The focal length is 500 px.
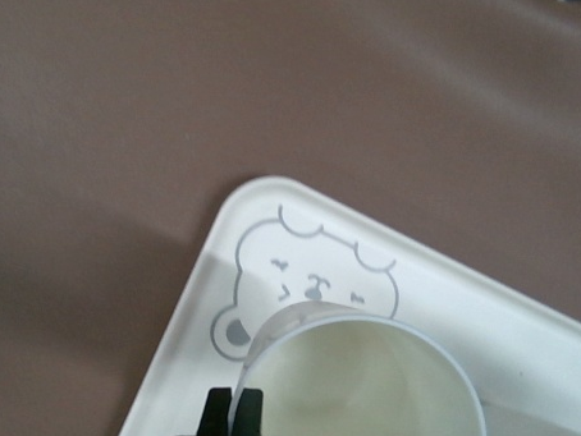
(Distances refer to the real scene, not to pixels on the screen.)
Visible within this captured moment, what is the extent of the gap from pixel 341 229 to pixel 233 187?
66 mm

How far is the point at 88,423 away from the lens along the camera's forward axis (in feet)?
0.82

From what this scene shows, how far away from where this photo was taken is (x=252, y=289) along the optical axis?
0.27 meters

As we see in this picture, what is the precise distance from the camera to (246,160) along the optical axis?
27.5 cm

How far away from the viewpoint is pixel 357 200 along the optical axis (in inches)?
11.50

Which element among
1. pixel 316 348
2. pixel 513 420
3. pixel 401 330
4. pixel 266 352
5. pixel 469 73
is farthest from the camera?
pixel 469 73

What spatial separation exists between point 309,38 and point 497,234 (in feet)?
0.54

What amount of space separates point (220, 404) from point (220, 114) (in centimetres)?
17.0

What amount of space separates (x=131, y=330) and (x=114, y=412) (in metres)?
0.04

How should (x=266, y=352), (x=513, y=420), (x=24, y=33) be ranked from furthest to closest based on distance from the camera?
(x=513, y=420) > (x=24, y=33) > (x=266, y=352)

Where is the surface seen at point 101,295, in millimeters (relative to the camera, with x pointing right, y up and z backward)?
(-99, -41, -253)

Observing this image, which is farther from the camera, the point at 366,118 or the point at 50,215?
the point at 366,118

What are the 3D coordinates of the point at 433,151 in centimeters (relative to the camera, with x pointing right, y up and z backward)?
(8.5, 4.0, -30.5)

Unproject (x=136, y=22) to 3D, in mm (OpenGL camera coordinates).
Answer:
(-81, 102, -262)

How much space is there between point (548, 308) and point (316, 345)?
7.33 inches

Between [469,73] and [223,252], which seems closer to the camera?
[223,252]

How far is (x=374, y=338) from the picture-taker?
195mm

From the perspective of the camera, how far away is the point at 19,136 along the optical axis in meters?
0.24

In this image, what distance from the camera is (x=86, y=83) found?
254 mm

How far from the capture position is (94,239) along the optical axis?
25.3cm

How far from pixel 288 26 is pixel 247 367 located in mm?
207

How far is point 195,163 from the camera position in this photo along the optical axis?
10.55 inches

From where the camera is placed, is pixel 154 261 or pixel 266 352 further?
pixel 154 261
